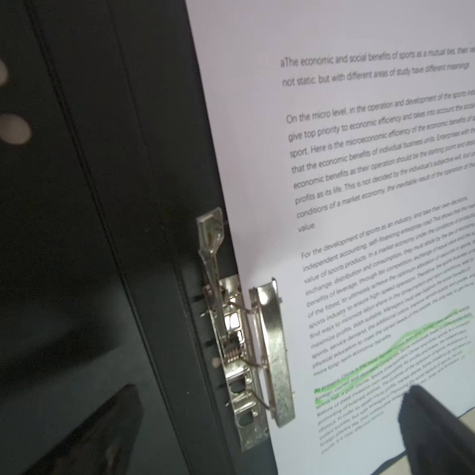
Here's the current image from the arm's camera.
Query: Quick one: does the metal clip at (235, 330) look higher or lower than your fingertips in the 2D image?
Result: The metal clip at (235, 330) is higher in the 2D image.
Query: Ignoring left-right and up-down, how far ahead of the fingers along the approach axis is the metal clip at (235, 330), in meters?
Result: About 0.036 m along the axis.
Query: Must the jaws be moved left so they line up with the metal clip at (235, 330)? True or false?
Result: true
